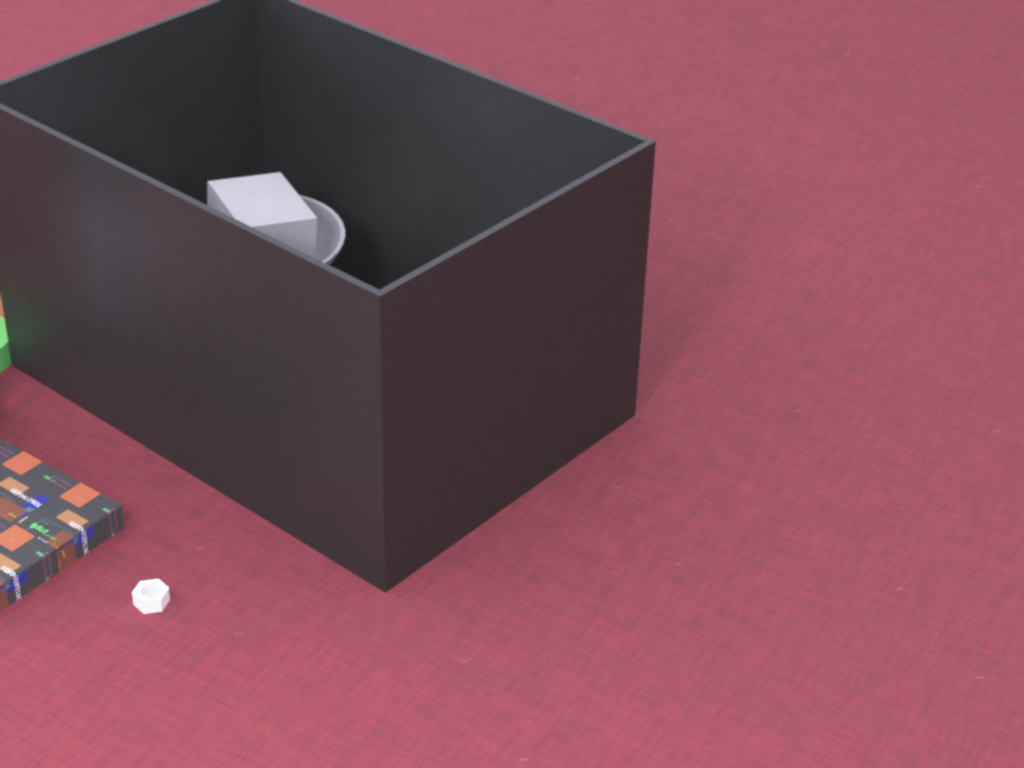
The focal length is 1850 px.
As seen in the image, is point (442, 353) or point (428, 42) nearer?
point (442, 353)

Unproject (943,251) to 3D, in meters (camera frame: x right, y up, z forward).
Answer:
(0.358, 0.110, 1.534)

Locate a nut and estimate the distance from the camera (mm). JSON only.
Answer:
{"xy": [151, 590], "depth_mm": 1154}

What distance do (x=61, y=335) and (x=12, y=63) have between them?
1.932 feet

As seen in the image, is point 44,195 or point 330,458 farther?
point 44,195

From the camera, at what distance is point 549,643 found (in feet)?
3.708

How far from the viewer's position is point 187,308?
1175mm

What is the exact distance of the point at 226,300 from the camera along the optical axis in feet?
3.748

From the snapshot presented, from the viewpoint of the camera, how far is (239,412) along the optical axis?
1187mm

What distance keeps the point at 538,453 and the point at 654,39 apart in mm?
752

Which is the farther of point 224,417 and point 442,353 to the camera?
point 224,417

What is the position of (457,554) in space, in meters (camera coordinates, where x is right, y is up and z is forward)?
(-0.035, -0.110, 1.197)

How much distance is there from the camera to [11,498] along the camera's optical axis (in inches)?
47.31

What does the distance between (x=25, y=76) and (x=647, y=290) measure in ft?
1.660

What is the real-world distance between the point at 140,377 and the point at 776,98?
0.769m

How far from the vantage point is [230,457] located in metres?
1.217

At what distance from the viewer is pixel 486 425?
118.0 cm

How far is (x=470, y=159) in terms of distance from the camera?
1.322 metres
